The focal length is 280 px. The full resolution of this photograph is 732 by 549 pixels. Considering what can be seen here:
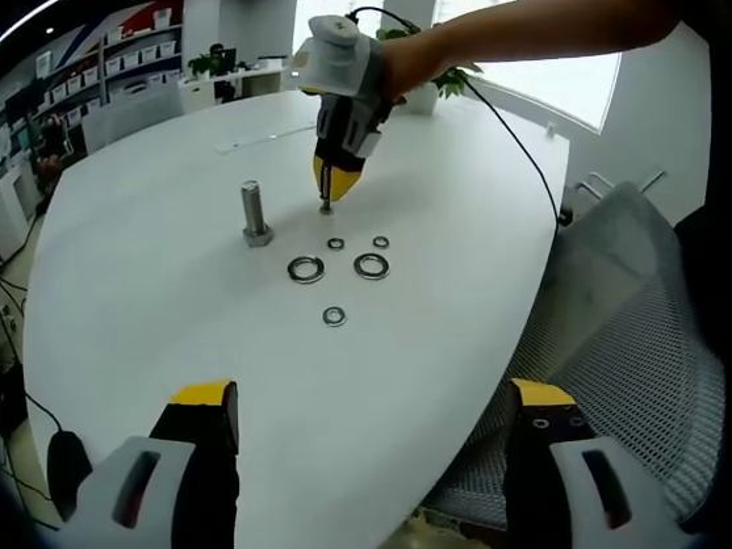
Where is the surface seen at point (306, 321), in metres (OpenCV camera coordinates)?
(-0.047, 0.038, 0.218)

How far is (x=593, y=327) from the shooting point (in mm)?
205

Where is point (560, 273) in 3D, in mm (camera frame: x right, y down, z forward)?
(258, 1, 305)

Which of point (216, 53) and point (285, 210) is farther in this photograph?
point (216, 53)

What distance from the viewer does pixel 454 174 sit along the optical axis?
1.552ft

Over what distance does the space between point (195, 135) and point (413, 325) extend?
2.270 feet

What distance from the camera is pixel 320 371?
18.8cm

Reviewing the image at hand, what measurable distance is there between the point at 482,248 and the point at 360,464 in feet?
0.882

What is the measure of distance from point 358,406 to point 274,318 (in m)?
0.097

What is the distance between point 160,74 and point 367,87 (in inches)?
178.56

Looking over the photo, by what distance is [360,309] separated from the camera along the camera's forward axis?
233mm

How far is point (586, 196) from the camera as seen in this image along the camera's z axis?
112.8cm

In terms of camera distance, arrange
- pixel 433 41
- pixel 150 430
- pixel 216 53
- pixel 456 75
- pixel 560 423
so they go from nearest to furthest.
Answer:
pixel 560 423 → pixel 150 430 → pixel 433 41 → pixel 456 75 → pixel 216 53

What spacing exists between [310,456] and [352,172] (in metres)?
0.257

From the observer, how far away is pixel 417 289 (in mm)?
256

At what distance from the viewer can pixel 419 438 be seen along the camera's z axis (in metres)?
0.159

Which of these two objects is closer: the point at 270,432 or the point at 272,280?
the point at 270,432

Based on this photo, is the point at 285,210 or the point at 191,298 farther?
the point at 285,210

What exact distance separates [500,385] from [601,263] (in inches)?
8.61

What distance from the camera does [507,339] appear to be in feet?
0.733

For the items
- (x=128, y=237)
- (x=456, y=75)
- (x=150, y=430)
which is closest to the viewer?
(x=150, y=430)

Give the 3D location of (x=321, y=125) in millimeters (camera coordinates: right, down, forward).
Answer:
(-50, -166, 276)

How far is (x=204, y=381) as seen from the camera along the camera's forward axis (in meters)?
0.166
